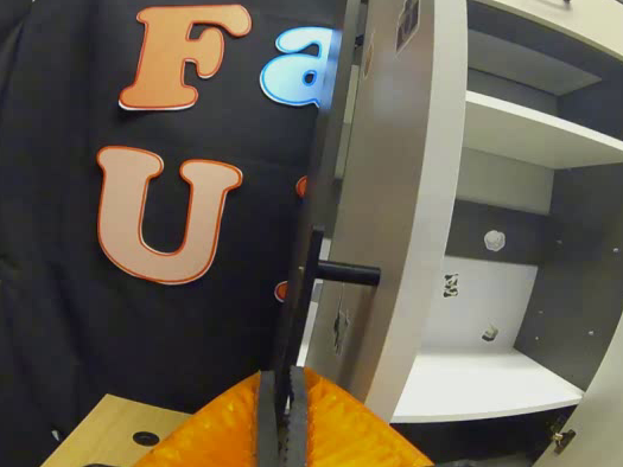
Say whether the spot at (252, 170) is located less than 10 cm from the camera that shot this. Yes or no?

No

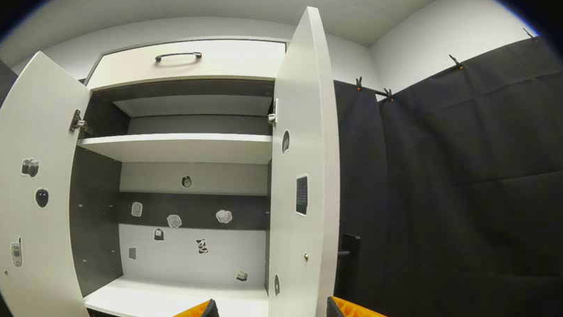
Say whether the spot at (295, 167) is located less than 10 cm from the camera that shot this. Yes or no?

No

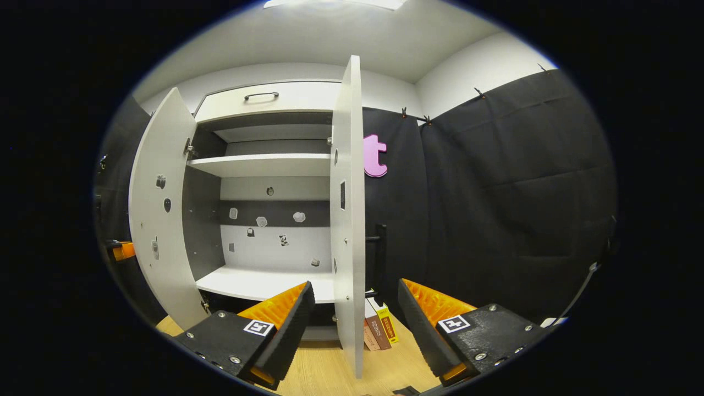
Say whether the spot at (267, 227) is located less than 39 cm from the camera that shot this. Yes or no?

No

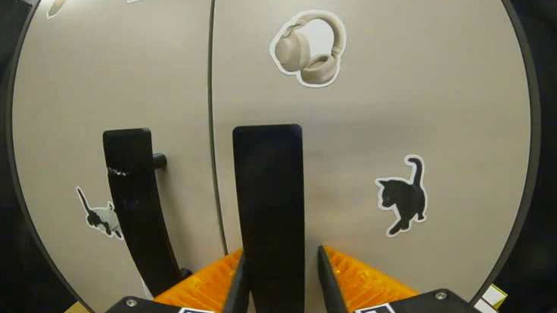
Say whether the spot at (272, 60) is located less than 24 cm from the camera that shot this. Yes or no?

Yes

